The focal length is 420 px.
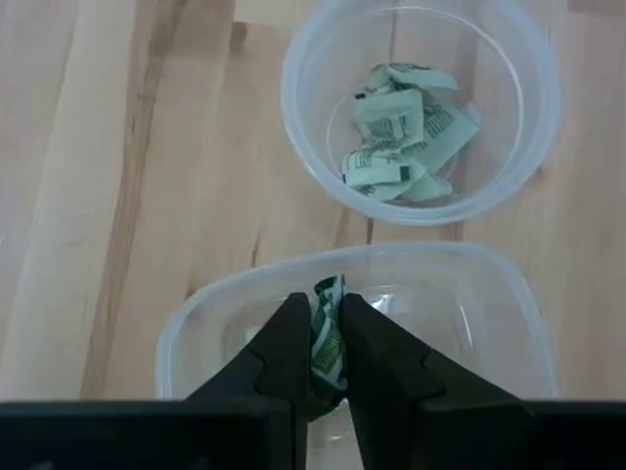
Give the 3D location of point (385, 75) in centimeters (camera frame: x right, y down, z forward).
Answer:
(3.6, -8.0, 21.5)

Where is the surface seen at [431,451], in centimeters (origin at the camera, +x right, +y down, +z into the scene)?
(1.6, 2.9, 5.7)

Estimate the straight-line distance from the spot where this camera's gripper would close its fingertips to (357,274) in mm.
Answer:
117

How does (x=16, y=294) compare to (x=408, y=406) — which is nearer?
(x=408, y=406)

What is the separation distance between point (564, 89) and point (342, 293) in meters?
0.21

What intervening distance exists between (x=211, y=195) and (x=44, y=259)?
0.334ft

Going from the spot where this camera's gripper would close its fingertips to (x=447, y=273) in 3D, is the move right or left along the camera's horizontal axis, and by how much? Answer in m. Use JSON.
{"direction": "right", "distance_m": 0.067}

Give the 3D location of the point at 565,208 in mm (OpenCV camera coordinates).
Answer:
(133, -14, 231)

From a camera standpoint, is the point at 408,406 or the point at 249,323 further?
the point at 249,323

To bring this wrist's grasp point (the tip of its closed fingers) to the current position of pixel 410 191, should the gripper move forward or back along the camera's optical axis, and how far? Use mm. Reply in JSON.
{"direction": "forward", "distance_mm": 103}

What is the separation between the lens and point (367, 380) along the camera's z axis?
83mm

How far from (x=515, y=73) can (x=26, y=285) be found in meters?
0.30

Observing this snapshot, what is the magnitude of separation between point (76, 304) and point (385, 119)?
0.19m

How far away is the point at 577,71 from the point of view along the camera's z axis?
0.25 meters

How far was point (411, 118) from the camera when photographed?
0.21m

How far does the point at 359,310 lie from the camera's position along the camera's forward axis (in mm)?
96

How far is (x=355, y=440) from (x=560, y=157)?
18.5 centimetres

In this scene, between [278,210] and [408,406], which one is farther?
[278,210]

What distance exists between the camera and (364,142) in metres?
0.22

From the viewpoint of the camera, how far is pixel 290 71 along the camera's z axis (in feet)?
0.68

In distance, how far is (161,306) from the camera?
224 millimetres

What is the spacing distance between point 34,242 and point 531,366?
276 millimetres

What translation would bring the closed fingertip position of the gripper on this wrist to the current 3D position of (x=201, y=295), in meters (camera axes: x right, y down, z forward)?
(-0.064, 0.013, 0.115)

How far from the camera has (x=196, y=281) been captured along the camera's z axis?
22.7 cm

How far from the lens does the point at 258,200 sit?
0.23 m
